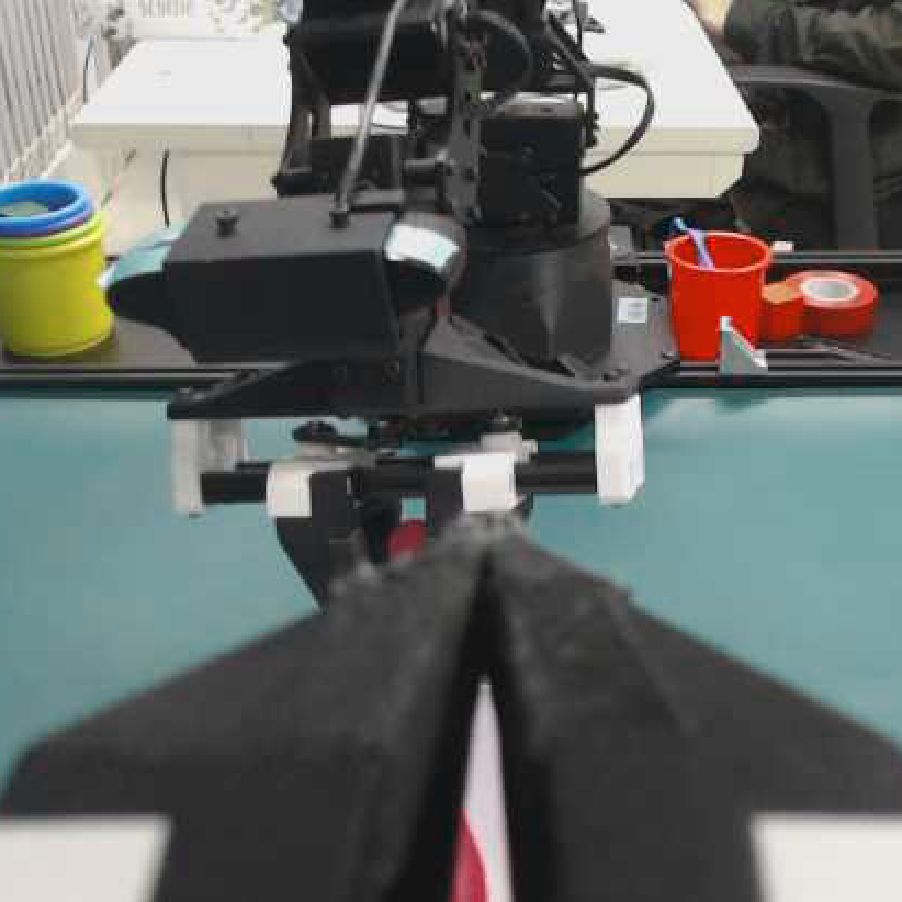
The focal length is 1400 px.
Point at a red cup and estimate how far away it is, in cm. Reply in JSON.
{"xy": [714, 292], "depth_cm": 84.5}
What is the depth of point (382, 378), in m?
0.425
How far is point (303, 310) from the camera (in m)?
0.380
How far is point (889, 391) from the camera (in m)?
0.817
